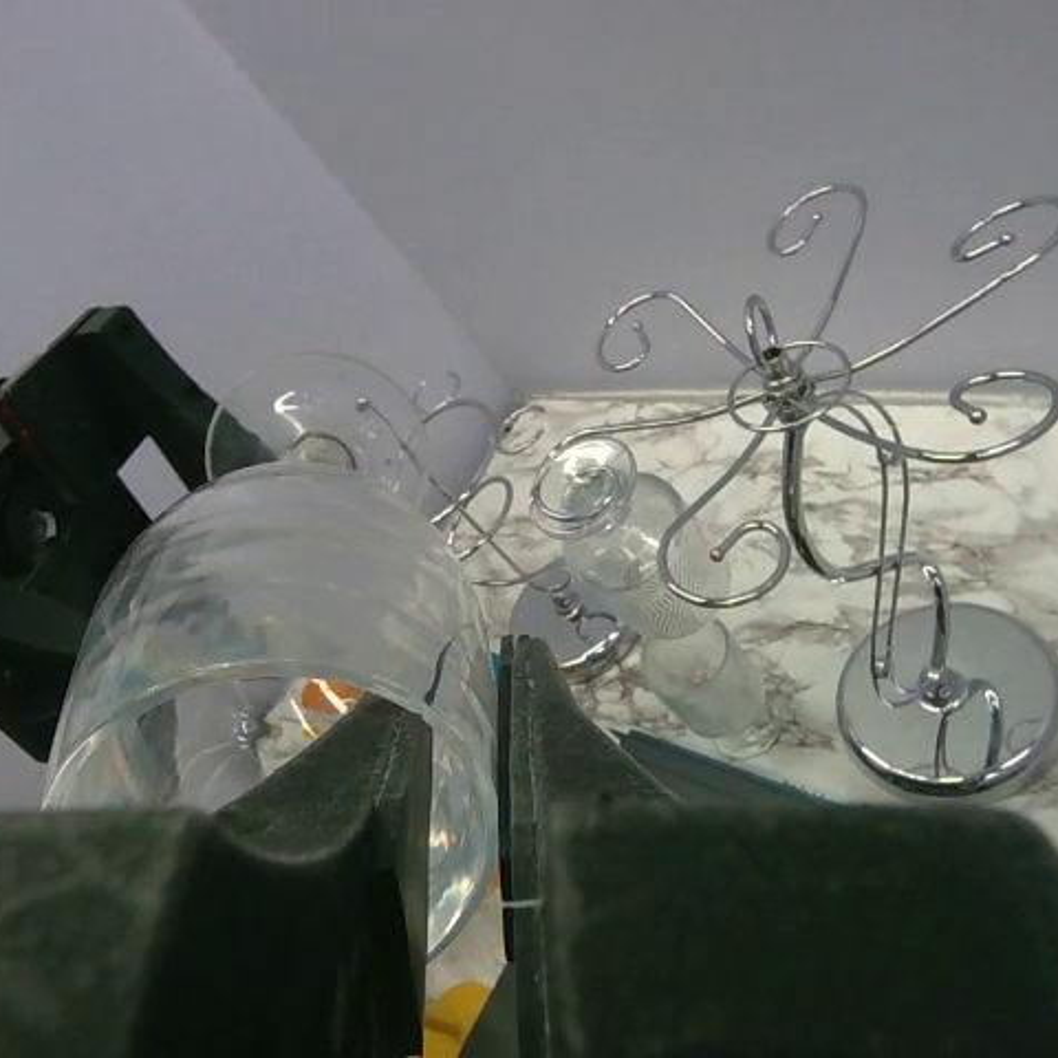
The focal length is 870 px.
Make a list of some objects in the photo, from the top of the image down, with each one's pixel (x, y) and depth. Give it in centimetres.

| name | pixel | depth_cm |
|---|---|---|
| clear glass bottle | [611, 519] | 40.5 |
| clear glass bottle | [261, 607] | 12.8 |

